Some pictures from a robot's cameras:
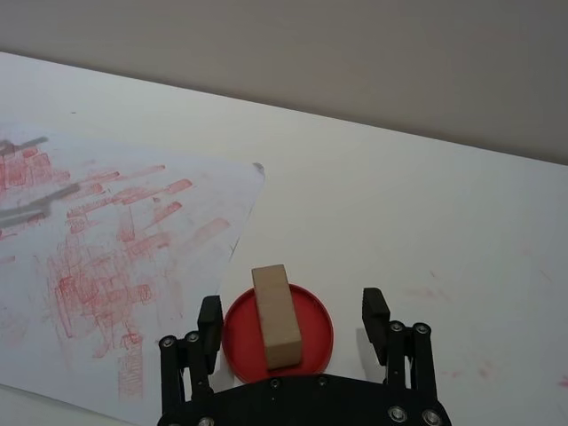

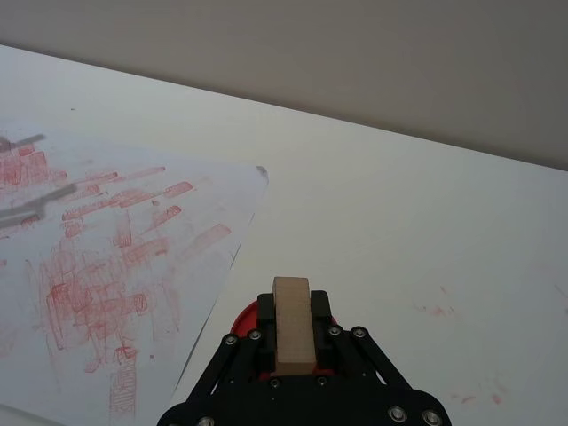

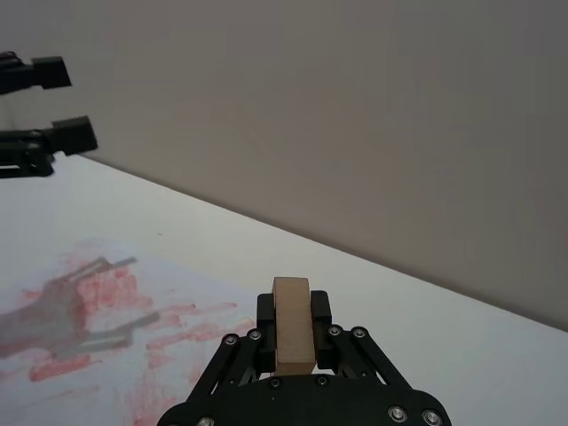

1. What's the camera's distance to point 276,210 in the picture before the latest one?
roughly 10.7in
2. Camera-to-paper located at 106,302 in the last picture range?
roughly 12.8in
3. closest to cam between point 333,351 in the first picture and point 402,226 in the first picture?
point 333,351 in the first picture
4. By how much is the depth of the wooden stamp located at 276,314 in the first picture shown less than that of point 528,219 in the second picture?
3.7in
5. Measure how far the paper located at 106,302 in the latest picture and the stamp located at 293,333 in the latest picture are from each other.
roughly 9.6in
